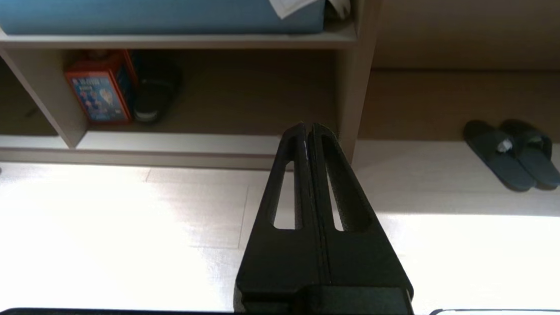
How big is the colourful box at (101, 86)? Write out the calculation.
True size ≈ 19.5 cm
Endpoints: (93, 60), (112, 122)
Size in the image = √((112 − 93)² + (122 − 60)²) = 65 px
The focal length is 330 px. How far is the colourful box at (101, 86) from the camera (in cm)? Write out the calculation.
Distance from the camera = focal length × true size / size in the image = 330 × 19.5 / 65 = 99.0 cm
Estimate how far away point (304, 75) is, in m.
1.177
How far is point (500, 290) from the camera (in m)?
0.739
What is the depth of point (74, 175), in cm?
100.3
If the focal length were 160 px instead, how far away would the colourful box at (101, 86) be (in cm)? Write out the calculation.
Distance from the camera = focal length × true size / size in the image = 160 × 19.5 / 65 = 48.0 cm
